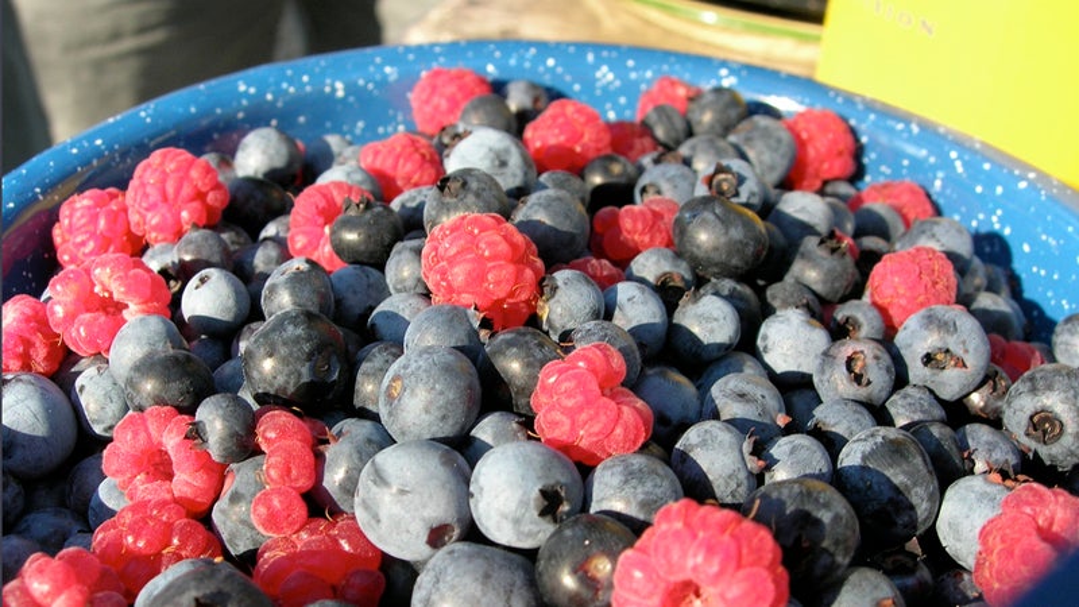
i need the depth for the blueberry at (888, 484)
Measure in cm. A rough figure will do.
16 centimeters
i need the depth for the raspberry at (483, 267)
Measure in cm. A rough figure will do.
17 centimeters
i need the depth for the pink raspberry at (103, 300)
Measure in cm. A rough figure will do.
19 centimeters
i need the depth for the surface at (893, 225)
Measure in cm. A rough figure will do.
22 centimeters
